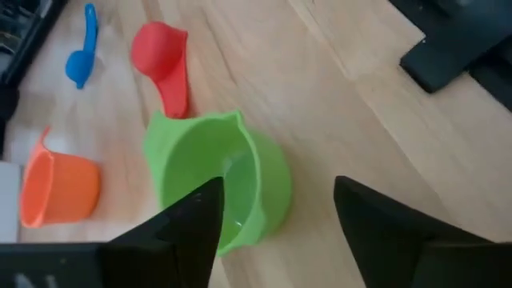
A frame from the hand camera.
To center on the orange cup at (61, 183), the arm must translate left.
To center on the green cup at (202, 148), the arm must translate left.
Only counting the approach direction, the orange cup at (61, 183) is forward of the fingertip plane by 14 centimetres.
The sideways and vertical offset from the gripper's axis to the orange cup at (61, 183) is 22 centimetres to the left and 7 centimetres down.
